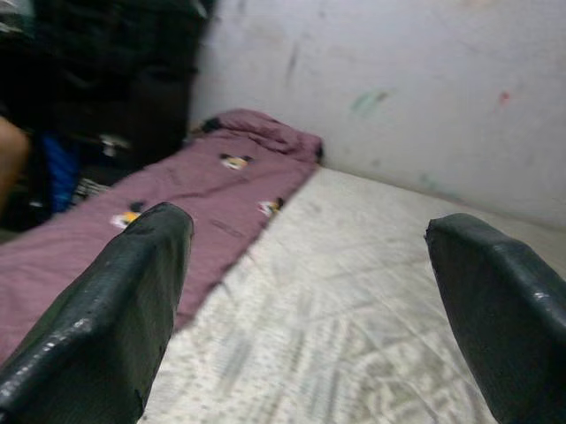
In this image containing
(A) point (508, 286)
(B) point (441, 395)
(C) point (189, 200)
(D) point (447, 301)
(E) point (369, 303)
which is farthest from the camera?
(C) point (189, 200)

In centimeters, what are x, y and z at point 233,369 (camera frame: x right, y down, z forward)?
(-7.6, 24.3, 53.6)

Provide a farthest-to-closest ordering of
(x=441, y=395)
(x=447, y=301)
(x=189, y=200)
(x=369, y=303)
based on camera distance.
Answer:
(x=189, y=200) > (x=369, y=303) > (x=441, y=395) > (x=447, y=301)

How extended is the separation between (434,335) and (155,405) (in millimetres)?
496

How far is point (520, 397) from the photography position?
0.219ft

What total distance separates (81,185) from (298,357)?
96.5 centimetres

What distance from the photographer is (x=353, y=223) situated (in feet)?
3.372

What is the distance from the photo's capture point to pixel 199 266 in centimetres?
71.0

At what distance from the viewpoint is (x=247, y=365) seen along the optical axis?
548mm

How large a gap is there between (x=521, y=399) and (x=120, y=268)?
0.077 meters

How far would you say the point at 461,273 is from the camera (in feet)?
0.282

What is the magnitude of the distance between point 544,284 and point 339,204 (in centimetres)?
106.5

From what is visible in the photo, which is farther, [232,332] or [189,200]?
[189,200]

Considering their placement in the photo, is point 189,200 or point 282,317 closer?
point 282,317

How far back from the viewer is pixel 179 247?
0.289 feet

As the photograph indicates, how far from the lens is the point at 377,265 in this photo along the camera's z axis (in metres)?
0.853

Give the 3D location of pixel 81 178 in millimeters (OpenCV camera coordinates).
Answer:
(-665, -93, 1180)

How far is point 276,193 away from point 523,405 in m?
0.987

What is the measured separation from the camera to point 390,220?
1.083 m

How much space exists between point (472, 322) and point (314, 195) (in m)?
1.070

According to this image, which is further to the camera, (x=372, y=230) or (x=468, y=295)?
(x=372, y=230)

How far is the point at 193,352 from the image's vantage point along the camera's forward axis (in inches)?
21.79

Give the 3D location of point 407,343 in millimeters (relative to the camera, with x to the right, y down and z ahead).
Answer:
(221, 244, 644)
